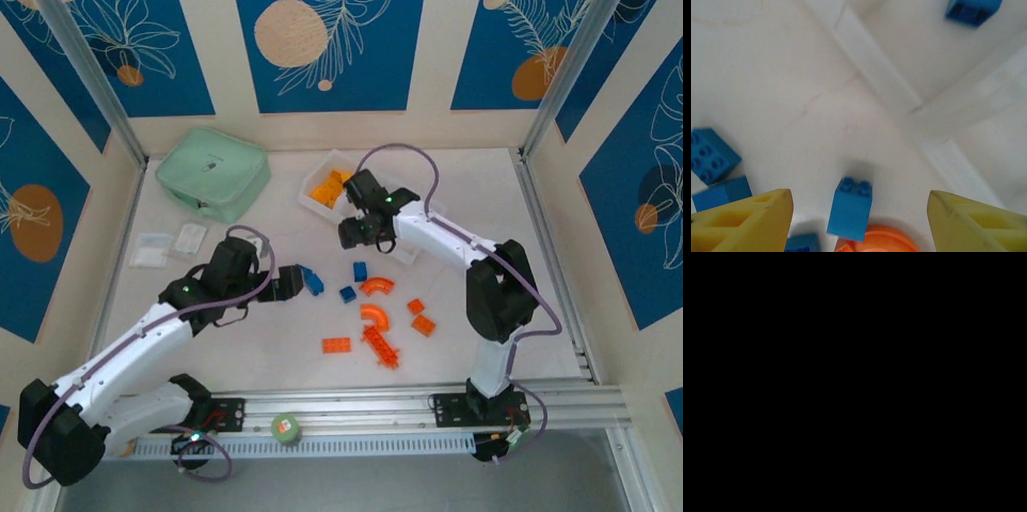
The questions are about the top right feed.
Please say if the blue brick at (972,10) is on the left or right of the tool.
To center on the blue brick at (972,10), the arm must translate right.
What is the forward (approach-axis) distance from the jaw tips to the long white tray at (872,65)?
Only counting the approach direction, the long white tray at (872,65) is forward of the fingertip plane by 9.1 cm.
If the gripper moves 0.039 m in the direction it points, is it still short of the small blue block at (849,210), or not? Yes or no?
Yes.
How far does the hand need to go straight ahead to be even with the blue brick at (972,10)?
For the fingertips to be even with the blue brick at (972,10), the arm must advance 12.3 cm.
